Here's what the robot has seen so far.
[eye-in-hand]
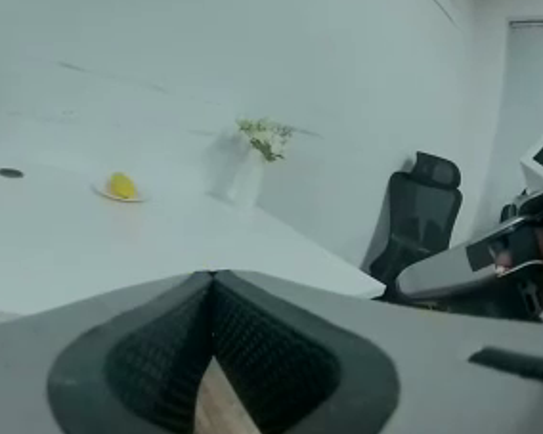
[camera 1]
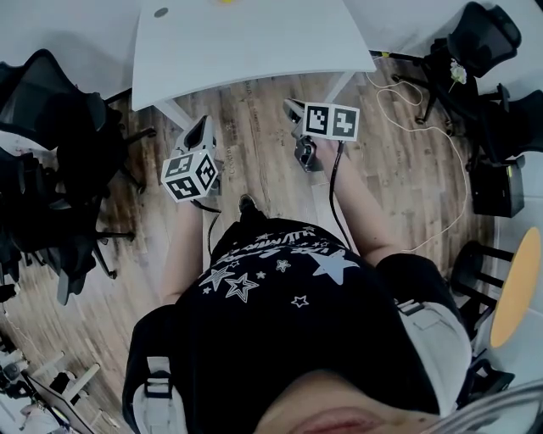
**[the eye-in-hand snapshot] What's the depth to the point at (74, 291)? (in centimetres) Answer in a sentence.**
The estimated depth of the point at (74, 291) from the camera is 33.7 centimetres.

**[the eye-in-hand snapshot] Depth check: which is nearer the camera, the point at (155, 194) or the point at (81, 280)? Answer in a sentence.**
When the point at (155, 194) and the point at (81, 280) are compared by distance to the camera, the closer is the point at (81, 280).

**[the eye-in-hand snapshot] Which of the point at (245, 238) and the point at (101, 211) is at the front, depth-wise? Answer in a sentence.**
Of the point at (245, 238) and the point at (101, 211), nearest the camera position is the point at (101, 211).

